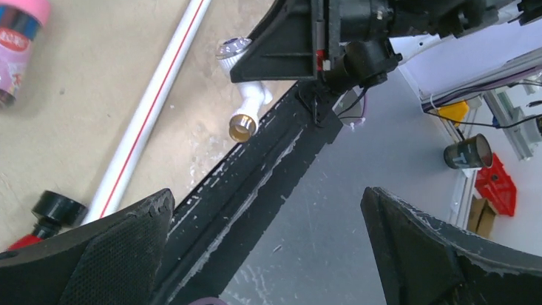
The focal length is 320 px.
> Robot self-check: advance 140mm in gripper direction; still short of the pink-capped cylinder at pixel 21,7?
yep
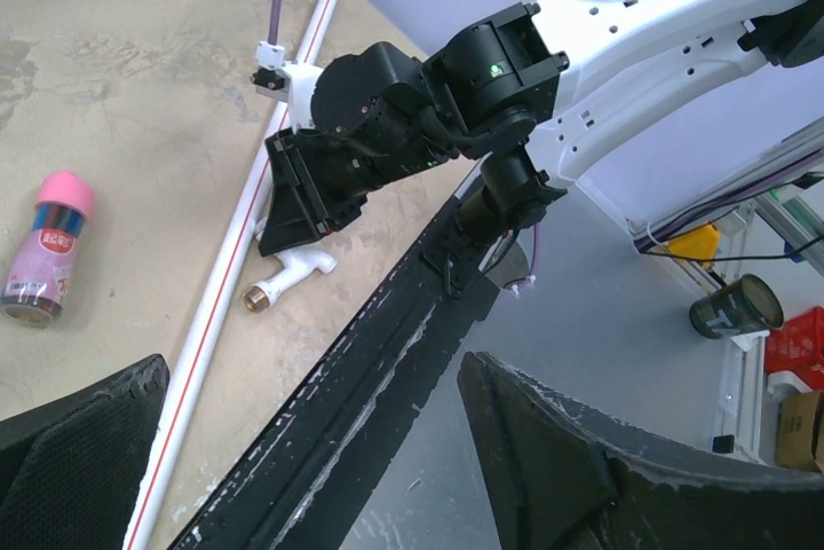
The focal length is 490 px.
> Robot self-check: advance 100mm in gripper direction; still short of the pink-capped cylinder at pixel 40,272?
yep
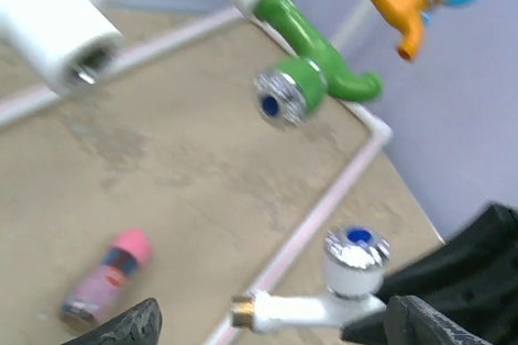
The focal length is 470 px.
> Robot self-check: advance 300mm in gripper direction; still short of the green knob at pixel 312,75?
nope
